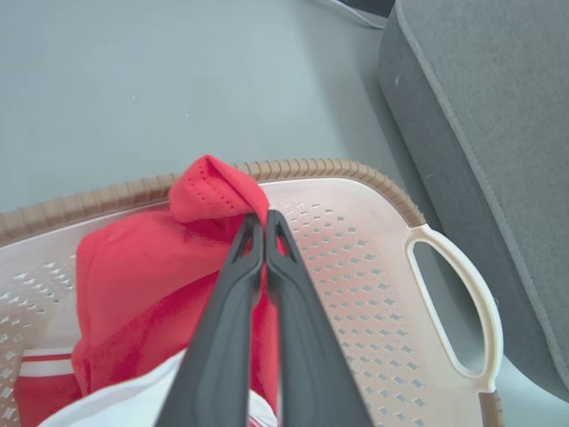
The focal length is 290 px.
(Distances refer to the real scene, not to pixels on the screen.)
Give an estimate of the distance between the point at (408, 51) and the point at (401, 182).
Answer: approx 161 millimetres
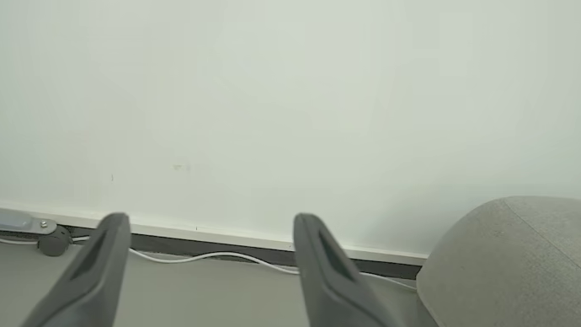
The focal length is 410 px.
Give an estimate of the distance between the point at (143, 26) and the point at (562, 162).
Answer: approx 770 millimetres
